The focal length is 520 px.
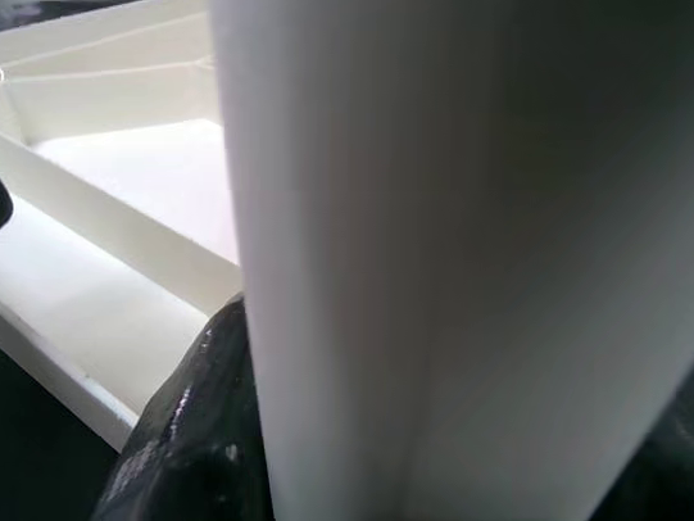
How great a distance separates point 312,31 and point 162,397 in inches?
1.84

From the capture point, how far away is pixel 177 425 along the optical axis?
0.195ft

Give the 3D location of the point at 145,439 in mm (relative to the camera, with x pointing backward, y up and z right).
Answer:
(-61, -21, -23)

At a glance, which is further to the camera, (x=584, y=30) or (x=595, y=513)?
(x=595, y=513)

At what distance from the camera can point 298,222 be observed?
0.057 metres

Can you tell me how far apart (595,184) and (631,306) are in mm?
16

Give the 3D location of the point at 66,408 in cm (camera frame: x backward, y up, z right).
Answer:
(-12.8, -3.6, -6.9)

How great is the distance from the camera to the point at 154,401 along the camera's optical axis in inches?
2.61

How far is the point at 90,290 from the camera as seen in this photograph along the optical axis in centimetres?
16.0

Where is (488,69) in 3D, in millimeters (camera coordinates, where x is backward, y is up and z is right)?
(-44, 16, 12)

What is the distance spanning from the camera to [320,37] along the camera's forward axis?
0.047m

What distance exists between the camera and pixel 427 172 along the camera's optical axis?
0.160 feet

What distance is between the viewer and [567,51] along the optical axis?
0.139 ft

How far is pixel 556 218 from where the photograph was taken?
4.9 centimetres

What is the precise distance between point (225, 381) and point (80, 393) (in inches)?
2.99

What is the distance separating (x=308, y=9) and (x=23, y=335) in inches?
4.66

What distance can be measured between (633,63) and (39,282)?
0.173 meters

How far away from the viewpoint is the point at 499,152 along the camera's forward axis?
0.153 feet

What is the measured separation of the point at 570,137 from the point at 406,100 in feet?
0.049
